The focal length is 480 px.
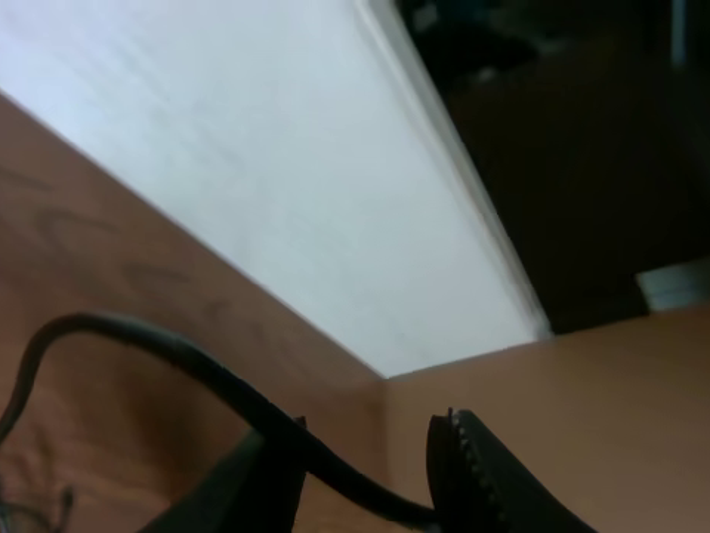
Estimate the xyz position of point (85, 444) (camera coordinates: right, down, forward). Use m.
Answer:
(-0.259, 0.171, 0.466)

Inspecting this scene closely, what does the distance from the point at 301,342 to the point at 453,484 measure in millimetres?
783

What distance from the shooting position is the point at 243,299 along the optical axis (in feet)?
2.44

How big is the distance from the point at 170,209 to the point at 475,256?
1.467 feet

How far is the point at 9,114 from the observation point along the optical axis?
19.46 inches

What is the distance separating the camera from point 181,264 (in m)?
0.65

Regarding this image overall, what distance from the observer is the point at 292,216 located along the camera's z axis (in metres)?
0.66

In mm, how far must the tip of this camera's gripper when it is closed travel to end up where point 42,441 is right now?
455

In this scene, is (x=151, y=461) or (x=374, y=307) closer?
(x=151, y=461)

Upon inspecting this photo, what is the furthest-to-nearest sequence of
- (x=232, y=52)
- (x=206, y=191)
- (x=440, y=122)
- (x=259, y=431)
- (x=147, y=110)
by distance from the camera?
(x=206, y=191), (x=440, y=122), (x=147, y=110), (x=232, y=52), (x=259, y=431)

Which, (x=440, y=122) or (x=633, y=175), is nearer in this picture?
(x=440, y=122)

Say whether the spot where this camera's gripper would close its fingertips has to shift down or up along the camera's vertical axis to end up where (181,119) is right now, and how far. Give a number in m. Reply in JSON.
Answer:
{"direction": "up", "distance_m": 0.193}

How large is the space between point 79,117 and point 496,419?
856 mm

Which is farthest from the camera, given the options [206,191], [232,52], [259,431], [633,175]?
[633,175]

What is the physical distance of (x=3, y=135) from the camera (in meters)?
0.48

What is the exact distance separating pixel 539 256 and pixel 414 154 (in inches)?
20.92

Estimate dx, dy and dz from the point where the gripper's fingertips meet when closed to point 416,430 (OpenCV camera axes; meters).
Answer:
(0.131, 0.318, 0.934)

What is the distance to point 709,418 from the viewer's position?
2.492 feet

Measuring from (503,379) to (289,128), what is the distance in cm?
70.2

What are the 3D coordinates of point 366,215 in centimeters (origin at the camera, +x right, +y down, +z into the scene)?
(1.6, -7.0, 65.9)

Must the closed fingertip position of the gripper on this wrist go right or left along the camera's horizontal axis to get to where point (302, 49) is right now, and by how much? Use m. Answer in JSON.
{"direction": "left", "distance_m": 0.052}

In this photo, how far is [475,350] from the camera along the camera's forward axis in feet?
3.34

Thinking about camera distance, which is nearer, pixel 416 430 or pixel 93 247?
pixel 93 247

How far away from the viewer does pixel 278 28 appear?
0.44 meters

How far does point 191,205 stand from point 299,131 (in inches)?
7.55

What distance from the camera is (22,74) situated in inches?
18.81

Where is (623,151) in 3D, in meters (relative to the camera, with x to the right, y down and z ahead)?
(0.505, -0.216, 0.885)
